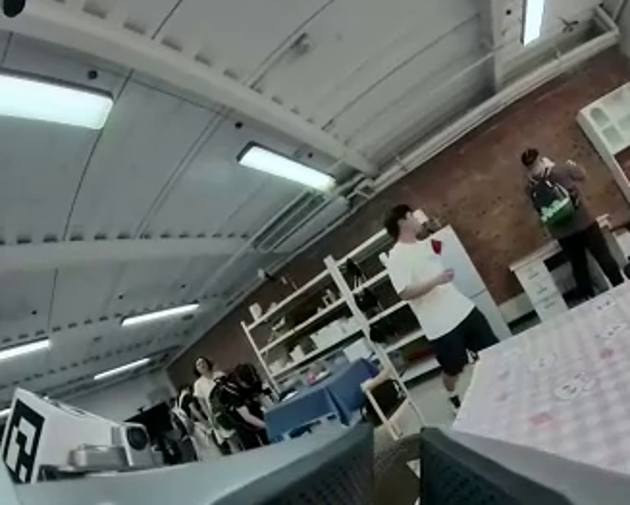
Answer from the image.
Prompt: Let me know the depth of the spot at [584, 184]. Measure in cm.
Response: I'd estimate 250.9 centimetres.

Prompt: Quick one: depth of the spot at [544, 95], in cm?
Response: 276.7 centimetres or so.

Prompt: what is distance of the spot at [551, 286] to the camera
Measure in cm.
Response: That's 235.3 centimetres.

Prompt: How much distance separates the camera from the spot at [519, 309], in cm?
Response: It's 296.6 centimetres away.

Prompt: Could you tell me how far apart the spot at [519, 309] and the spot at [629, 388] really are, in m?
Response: They're about 3.439 metres apart.

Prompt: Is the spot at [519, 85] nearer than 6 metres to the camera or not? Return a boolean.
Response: True

